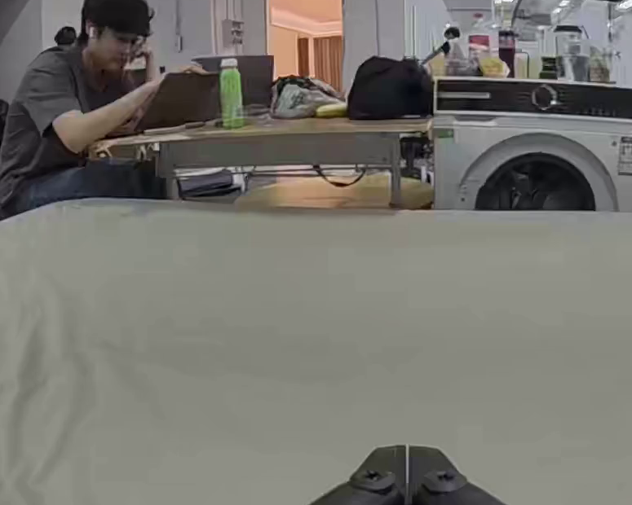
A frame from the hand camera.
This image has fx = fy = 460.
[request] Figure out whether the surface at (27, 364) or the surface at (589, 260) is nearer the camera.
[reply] surface at (27, 364)
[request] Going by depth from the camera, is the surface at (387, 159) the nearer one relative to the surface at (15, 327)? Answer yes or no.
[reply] no
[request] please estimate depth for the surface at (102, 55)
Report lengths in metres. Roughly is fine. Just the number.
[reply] 1.31
